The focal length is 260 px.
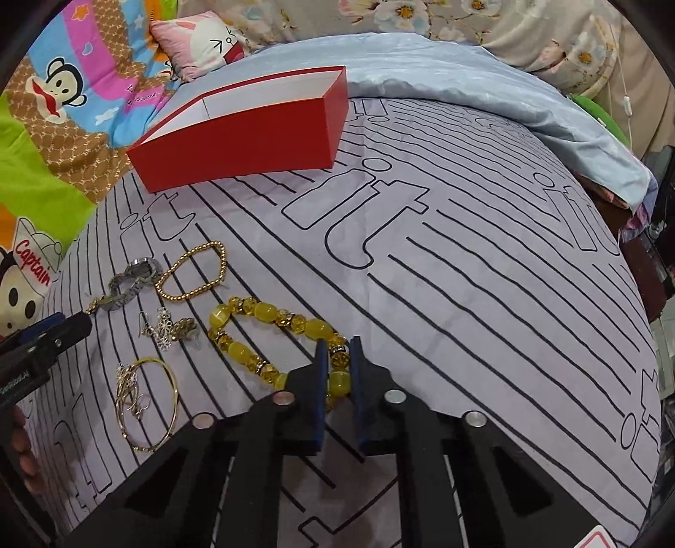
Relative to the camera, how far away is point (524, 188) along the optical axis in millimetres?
183

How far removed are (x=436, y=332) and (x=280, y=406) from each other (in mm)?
87

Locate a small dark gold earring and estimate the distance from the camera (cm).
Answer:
(185, 329), 13.1 cm

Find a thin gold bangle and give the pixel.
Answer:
(154, 404)

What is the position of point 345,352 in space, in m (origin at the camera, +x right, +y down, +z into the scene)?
(0.003, 0.033, 0.124)

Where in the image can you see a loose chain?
(133,392)

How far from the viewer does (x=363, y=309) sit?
0.454 feet

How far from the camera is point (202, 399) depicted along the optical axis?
11.7cm

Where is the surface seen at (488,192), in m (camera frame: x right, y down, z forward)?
(0.123, -0.075, 0.181)

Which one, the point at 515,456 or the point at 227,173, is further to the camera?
the point at 227,173

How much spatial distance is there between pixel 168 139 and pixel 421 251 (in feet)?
0.793

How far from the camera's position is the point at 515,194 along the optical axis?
0.585 ft

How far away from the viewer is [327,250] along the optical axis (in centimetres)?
16.2

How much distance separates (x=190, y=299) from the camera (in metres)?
0.153

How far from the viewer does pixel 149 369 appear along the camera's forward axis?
0.127 m

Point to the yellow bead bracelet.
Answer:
[270,337]

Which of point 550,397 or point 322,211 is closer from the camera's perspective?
point 550,397

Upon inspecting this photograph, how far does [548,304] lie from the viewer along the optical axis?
0.407 feet

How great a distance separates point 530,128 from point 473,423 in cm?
47.7

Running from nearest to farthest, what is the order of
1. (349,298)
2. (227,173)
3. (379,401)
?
(379,401)
(349,298)
(227,173)

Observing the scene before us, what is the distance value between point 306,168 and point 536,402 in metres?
0.239
